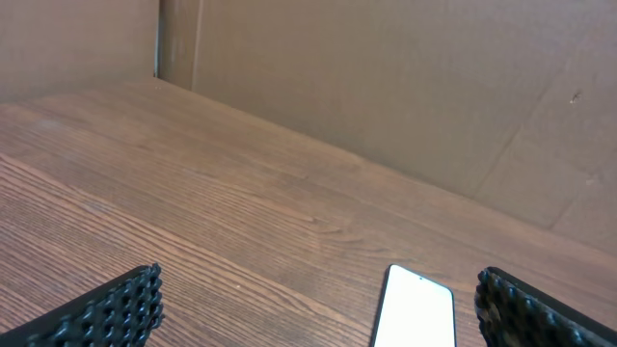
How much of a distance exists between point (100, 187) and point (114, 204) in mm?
35

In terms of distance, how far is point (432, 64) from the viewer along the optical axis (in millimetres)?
532

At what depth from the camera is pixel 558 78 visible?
0.482 m

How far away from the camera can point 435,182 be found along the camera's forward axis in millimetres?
609

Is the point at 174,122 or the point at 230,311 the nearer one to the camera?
the point at 230,311

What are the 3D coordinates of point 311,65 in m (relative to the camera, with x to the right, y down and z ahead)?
(0.005, -0.211, 0.606)

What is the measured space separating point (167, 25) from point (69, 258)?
615mm

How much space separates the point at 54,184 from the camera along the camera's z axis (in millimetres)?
333

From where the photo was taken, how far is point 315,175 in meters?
0.503

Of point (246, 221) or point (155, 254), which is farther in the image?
point (246, 221)

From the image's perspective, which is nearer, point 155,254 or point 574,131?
point 155,254

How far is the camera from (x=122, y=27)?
62.0cm

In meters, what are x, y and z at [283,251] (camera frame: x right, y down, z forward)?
(-0.028, 0.084, 0.342)

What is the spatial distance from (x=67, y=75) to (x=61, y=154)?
0.850 ft

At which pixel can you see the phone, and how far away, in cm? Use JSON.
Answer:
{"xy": [415, 310], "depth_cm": 30.8}

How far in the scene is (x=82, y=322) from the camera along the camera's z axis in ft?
0.200

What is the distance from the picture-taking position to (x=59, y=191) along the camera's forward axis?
1.073ft

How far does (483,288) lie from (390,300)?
0.241 metres
